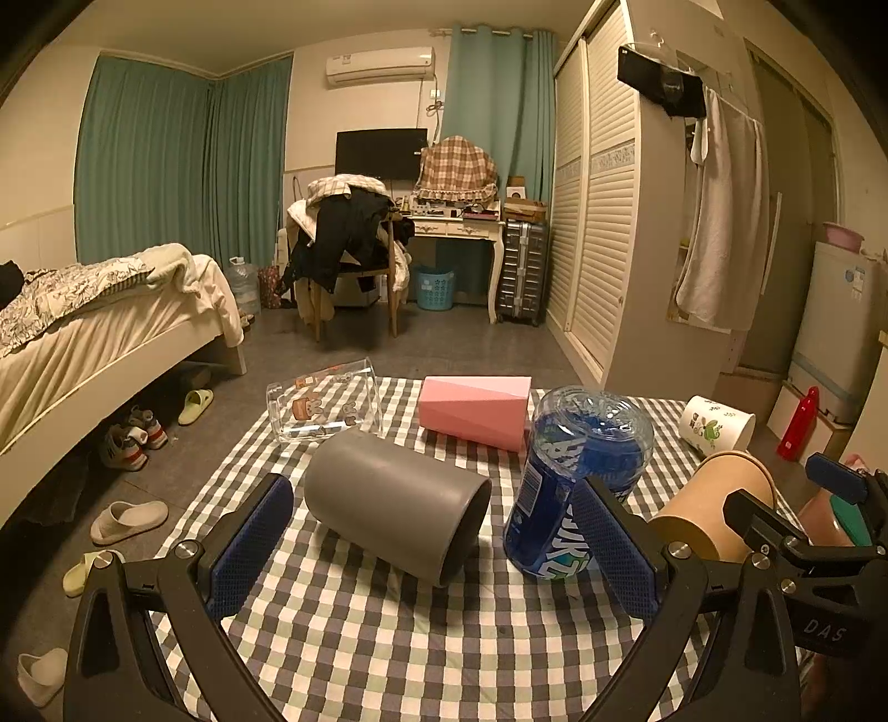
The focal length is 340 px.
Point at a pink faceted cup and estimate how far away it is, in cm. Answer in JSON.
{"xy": [475, 411], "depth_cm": 29.0}
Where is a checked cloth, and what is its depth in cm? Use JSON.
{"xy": [422, 639], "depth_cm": 14.7}
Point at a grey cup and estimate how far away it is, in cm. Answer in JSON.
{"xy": [397, 503], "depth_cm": 16.8}
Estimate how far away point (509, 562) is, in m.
0.198
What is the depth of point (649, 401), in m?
0.395
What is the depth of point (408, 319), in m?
2.343
